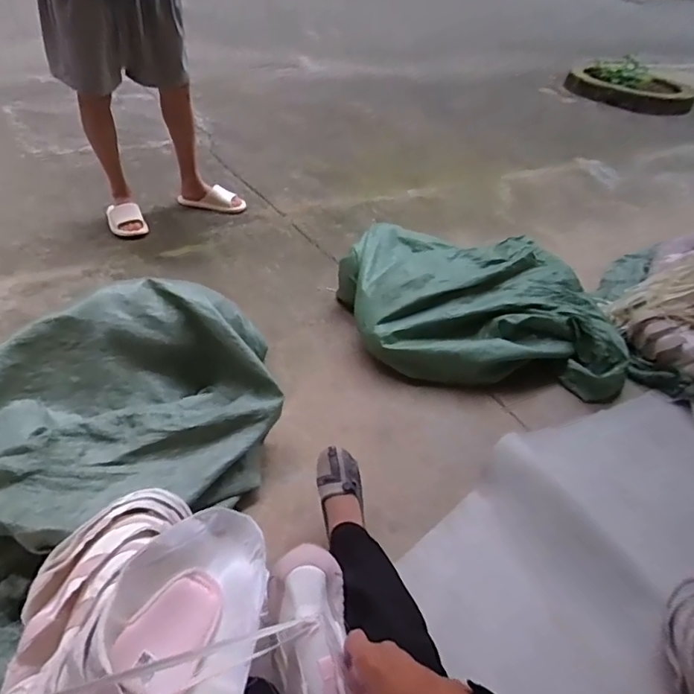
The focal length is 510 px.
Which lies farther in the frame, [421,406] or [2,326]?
[2,326]

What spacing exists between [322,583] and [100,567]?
29.9 cm

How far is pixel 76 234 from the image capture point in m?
1.95

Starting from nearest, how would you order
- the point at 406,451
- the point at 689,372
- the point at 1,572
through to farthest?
1. the point at 1,572
2. the point at 406,451
3. the point at 689,372

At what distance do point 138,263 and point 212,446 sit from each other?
3.676 feet

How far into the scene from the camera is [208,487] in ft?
3.27

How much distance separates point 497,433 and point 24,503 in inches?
43.08

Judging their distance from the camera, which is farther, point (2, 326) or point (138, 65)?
point (138, 65)

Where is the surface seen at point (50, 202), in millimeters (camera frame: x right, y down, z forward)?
(-1321, -642, 2282)

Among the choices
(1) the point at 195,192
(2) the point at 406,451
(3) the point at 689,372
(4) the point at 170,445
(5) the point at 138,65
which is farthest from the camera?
(1) the point at 195,192

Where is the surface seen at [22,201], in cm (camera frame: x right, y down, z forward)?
(-145.2, -65.2, 229.5)

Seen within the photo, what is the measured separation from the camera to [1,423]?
3.108 feet

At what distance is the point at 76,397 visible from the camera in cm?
103.4

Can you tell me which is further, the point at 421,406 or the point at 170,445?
the point at 421,406

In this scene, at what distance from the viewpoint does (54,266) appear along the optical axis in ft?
5.95

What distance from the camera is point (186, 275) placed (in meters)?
1.84

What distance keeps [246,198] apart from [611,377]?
1680 mm

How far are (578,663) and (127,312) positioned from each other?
1.05 meters

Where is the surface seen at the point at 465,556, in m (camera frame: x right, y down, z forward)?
(0.235, 0.416, 1.016)

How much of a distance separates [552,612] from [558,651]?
0.06 meters

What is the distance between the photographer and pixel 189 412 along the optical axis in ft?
3.46

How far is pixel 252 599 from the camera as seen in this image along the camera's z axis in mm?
573

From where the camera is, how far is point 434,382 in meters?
1.42
